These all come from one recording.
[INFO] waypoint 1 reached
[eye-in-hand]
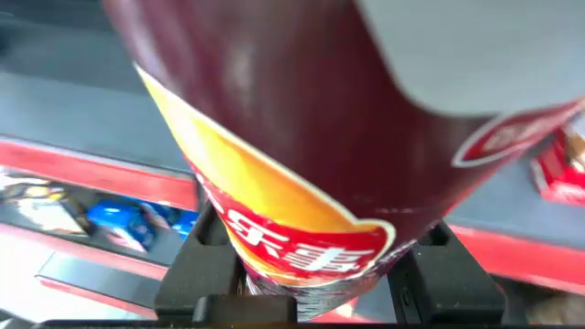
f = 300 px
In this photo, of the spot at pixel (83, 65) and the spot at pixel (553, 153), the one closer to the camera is the spot at pixel (553, 153).
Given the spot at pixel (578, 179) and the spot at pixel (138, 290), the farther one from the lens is the spot at pixel (138, 290).
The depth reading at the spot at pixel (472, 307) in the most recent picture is 6.8 centimetres.
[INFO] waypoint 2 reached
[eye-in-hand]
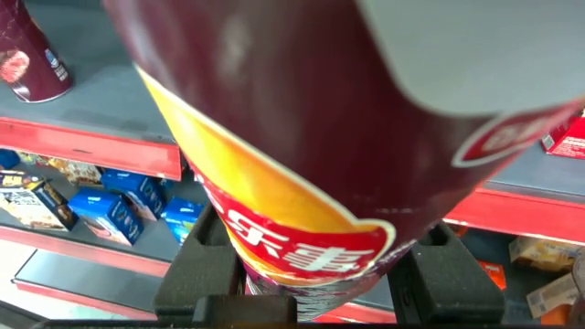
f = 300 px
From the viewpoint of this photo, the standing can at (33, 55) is 34.9 centimetres away.
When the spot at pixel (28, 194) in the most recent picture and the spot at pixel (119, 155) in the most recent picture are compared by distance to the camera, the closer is the spot at pixel (119, 155) in the most recent picture.
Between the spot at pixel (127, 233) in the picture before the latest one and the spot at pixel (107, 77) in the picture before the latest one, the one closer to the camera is the spot at pixel (107, 77) in the picture before the latest one.
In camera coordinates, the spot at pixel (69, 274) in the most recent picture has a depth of 104.6 centimetres.
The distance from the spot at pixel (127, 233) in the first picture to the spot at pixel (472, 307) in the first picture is 72.3 centimetres.
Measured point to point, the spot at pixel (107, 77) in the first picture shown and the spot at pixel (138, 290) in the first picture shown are 85.2 centimetres apart.
